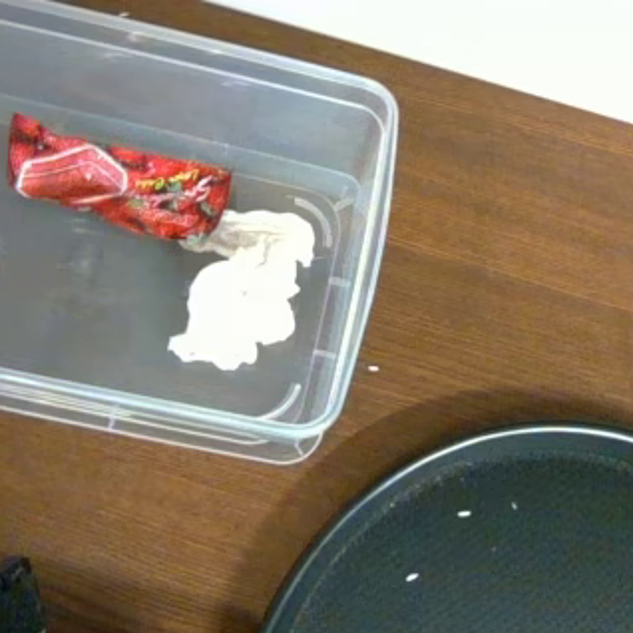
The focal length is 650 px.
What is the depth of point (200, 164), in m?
0.39
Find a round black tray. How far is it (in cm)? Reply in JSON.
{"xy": [470, 598], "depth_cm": 35.8}
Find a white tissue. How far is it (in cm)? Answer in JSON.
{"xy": [263, 239], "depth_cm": 37.2}
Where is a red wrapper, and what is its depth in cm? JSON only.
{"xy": [162, 196], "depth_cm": 38.0}
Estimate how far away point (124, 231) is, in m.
0.40
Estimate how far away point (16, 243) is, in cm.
38.7
